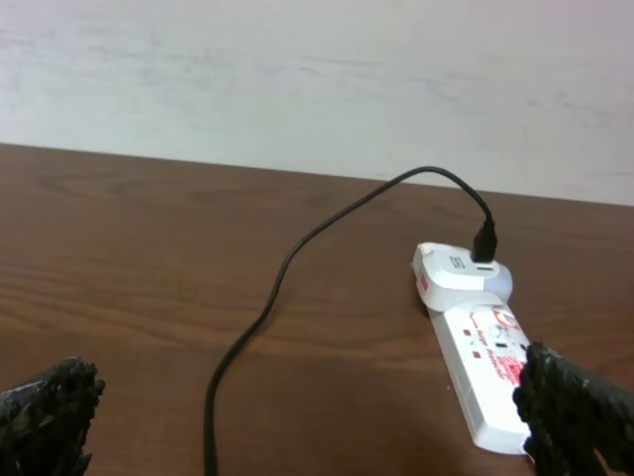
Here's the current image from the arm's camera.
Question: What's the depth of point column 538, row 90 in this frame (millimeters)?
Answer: 564

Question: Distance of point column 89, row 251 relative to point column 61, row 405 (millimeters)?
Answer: 362

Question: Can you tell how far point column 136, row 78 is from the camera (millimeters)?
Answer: 546

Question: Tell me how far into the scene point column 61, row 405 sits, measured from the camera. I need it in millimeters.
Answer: 79

